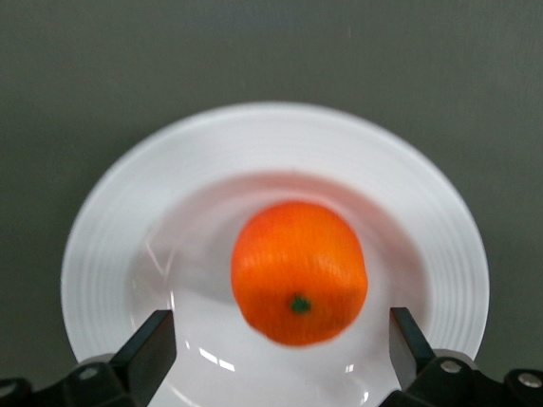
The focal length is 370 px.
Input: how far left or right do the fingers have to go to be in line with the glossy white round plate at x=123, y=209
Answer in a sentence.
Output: The left/right displacement of the glossy white round plate relative to the tool tip is 3 in to the left.
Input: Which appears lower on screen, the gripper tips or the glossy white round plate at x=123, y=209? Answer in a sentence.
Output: In the picture, the gripper tips appear lower than the glossy white round plate at x=123, y=209.
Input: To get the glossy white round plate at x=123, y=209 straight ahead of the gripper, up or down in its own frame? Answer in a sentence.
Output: To aim directly at the glossy white round plate at x=123, y=209, the end effector must shift, in its own frame, up.
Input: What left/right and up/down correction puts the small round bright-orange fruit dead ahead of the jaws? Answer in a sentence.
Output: The horizontal and vertical correction to target the small round bright-orange fruit is 0 in to the right and 1 in up.
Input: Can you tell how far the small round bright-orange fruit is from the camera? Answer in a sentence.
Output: The small round bright-orange fruit has a depth from the camera of 6 in.
